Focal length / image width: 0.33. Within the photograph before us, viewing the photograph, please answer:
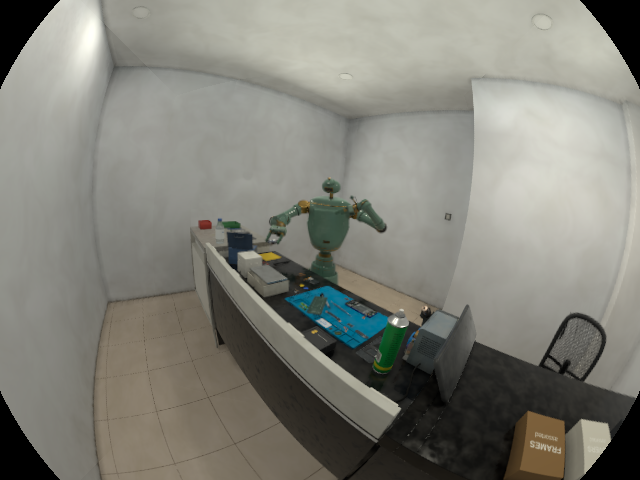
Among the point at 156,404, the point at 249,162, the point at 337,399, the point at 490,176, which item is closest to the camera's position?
the point at 337,399

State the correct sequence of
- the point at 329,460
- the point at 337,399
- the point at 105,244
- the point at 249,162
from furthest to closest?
the point at 249,162, the point at 105,244, the point at 329,460, the point at 337,399

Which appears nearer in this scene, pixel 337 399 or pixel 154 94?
pixel 337 399

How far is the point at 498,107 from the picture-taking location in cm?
114.7

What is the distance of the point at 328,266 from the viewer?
2.041 m

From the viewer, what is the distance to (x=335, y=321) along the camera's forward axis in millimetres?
874

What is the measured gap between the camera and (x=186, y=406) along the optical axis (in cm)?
88.6

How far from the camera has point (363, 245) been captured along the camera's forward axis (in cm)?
345.2

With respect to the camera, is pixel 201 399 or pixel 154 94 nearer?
pixel 201 399

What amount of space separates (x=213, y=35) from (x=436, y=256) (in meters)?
3.491

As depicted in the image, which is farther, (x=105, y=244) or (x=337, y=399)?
(x=105, y=244)

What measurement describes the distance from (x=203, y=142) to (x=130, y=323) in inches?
83.27

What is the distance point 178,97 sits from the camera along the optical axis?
1.621m

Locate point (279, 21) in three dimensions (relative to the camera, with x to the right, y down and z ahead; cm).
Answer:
(-31.2, -168.1, 99.9)

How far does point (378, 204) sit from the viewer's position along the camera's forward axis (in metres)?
3.168

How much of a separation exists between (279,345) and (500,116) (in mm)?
2288

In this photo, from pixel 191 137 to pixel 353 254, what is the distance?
9.842ft

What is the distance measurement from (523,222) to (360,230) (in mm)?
2505

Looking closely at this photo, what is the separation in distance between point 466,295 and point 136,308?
3.408 meters

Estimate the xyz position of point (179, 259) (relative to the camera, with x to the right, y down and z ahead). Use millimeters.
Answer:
(-1668, 232, 2147)

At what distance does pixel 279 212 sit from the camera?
9.711 feet

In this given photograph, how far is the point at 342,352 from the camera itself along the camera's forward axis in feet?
2.248

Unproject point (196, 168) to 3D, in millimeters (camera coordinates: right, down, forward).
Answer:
(-1399, -810, 2044)
